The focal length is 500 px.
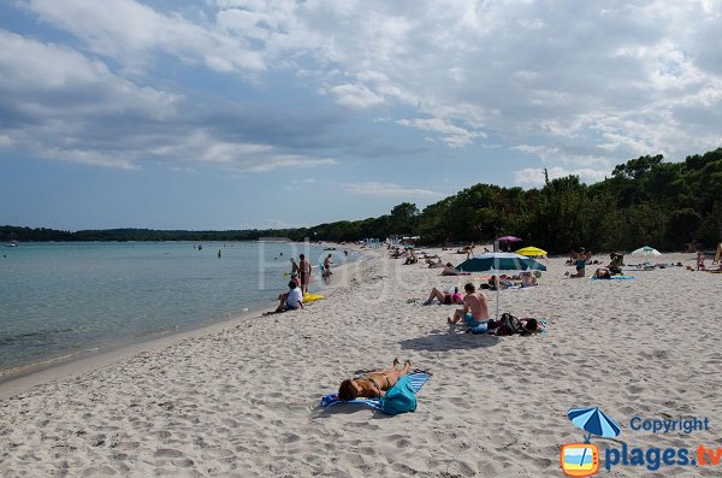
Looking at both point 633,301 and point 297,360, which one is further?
point 633,301

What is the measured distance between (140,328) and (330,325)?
7738mm

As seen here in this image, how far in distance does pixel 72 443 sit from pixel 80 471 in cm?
84

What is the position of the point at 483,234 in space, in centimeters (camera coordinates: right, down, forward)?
(1595, -63, 6581)

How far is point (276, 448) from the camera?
15.8 ft

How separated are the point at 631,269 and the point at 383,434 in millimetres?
21019

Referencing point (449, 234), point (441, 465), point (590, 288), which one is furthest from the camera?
point (449, 234)

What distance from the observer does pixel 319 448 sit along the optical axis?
477 centimetres

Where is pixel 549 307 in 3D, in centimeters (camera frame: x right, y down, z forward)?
(455, 166, 1217)

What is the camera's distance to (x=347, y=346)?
9.14m

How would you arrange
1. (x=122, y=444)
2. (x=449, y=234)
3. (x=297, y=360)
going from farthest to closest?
(x=449, y=234)
(x=297, y=360)
(x=122, y=444)

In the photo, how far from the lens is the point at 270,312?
1619 centimetres

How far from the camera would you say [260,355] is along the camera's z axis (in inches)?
348

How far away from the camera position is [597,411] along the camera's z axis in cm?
380

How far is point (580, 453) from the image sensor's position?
4.35m

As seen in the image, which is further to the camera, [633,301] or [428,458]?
[633,301]

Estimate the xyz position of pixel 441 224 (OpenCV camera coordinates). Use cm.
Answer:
(1233, -222, 7762)

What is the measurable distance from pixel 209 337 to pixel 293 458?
25.9 ft

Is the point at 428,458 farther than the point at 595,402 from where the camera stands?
No

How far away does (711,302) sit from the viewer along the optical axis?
11.6m

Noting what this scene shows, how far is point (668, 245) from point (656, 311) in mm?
28108

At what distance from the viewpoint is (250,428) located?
17.6ft

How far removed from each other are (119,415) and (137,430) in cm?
75
